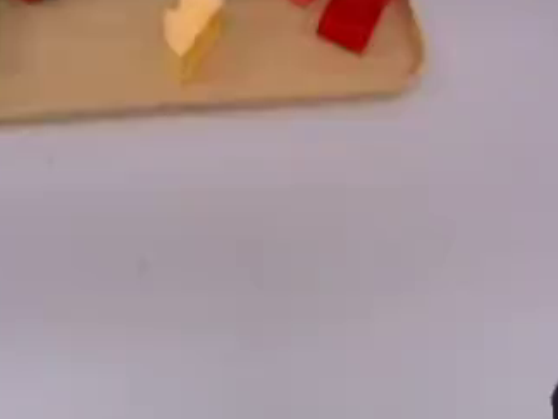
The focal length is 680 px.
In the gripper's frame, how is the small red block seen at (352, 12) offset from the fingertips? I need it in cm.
Right: 6.6 cm; down: 3.7 cm; forward: 32.7 cm.
